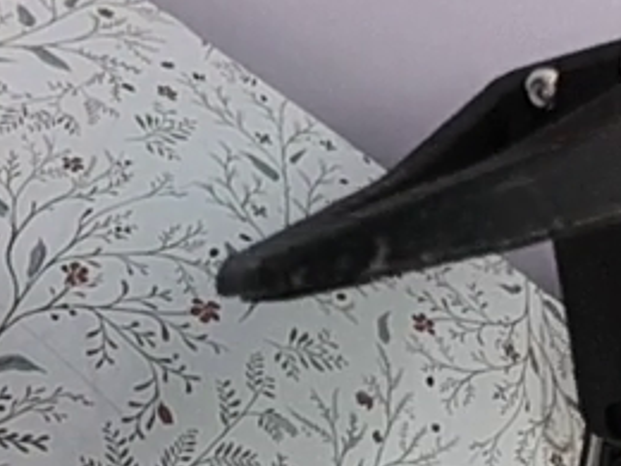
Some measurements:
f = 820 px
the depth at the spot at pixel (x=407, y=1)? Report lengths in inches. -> 25.8 in
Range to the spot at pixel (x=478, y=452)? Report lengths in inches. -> 18.7 in
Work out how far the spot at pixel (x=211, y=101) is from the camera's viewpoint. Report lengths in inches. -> 24.0 in
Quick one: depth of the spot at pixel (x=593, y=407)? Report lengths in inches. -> 5.7 in
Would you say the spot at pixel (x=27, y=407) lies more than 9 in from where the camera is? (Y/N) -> Y
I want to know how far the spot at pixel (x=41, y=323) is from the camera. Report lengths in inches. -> 15.2 in
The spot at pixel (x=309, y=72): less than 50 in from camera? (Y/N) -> Y
